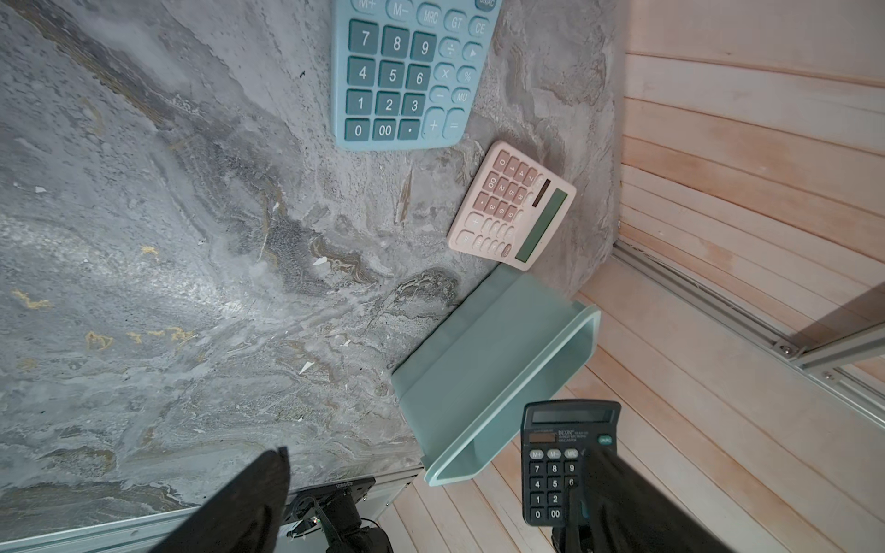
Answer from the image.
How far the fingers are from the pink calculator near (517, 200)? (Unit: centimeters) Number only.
31.4
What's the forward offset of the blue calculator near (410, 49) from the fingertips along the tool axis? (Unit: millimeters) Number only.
181
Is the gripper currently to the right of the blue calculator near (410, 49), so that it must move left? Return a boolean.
true
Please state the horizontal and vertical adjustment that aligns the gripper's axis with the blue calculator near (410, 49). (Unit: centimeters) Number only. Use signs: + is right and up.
-1.6, 12.4
